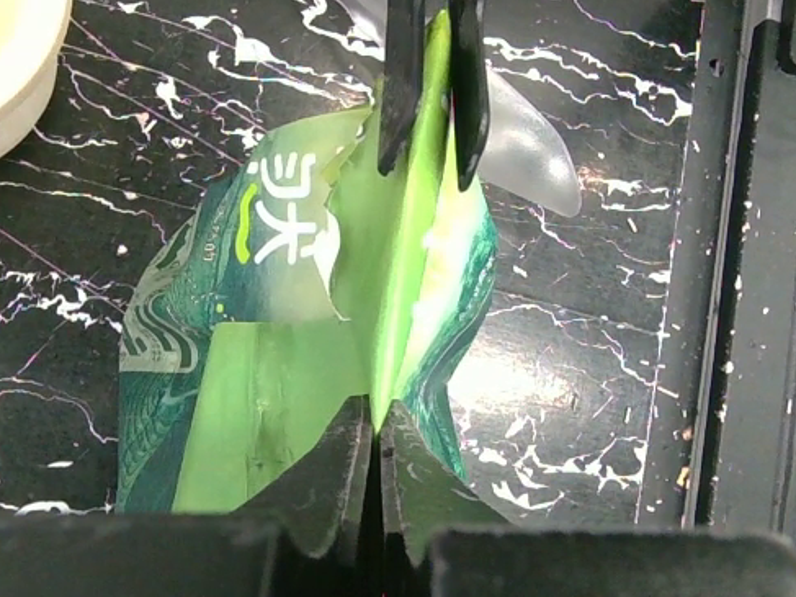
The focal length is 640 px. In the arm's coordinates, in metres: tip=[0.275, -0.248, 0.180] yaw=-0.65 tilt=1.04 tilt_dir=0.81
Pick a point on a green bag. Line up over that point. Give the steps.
Green bag: at (321, 282)
Where the gripper would land: (310, 426)
Offset right in the image ≈ -0.013 m
Offset up in the image ≈ 0.033 m
Image right, in the arm's axes = (cos(yaw), sin(yaw)) = (cos(-0.65), sin(-0.65)) = (0.796, -0.605)
Image up, in the arm's axes = (-sin(yaw), cos(yaw)) = (0.605, 0.796)
Move = offset right × image right + offset up × image up = -0.013 × (0.796, -0.605) + 0.033 × (0.605, 0.796) = (0.010, 0.034) m
Target = tip + move = (0.275, -0.248) + (0.010, 0.034) = (0.285, -0.214) m
Length of the move = √(0.010² + 0.034²) = 0.035 m
Lined up to begin with (within 0.02 m)? 0.035 ≥ 0.02, so no
